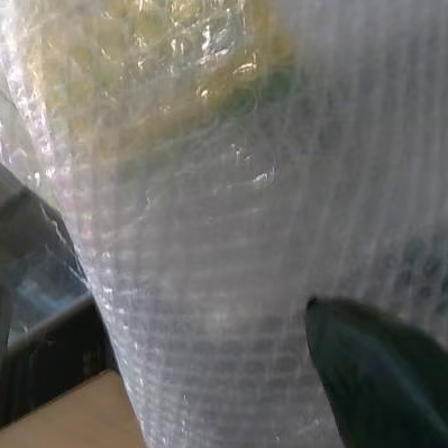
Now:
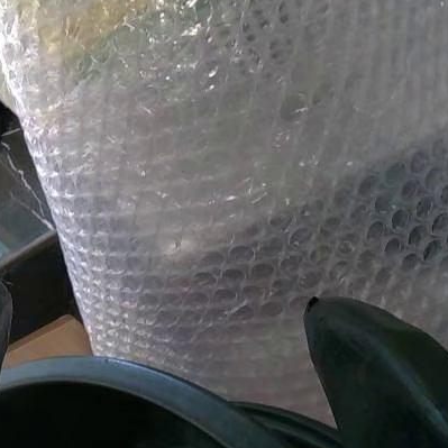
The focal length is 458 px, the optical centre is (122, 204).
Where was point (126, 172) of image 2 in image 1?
[179, 287]
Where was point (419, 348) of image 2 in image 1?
on the gripper
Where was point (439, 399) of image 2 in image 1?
on the gripper
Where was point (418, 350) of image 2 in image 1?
on the gripper
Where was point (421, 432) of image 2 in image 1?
on the gripper
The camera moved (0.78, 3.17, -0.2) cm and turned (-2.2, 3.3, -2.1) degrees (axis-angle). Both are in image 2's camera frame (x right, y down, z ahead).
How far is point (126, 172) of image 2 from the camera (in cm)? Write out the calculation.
Match in image 1: (179, 287)
Lens distortion: small
Without the rotation = (179, 287) rotated by (2.2, -3.3, 2.1) degrees = (149, 270)
Parallax in y = 270 - 172 = 98 px
Pixels from centre = 270 - 204 = 66 px
Depth = (focal length · move down - pixels from centre · move ahead) / parallax = (458 · 3.17 - 66 · (-0.2)) / 98 = (1451.86 - (-13.2)) / 98 = 1465.06 / 98 = 14.9 cm
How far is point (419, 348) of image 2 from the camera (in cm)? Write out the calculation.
Match in image 1: it moves with the camera, so can't triangulate
Depth ≈ 7.1 cm
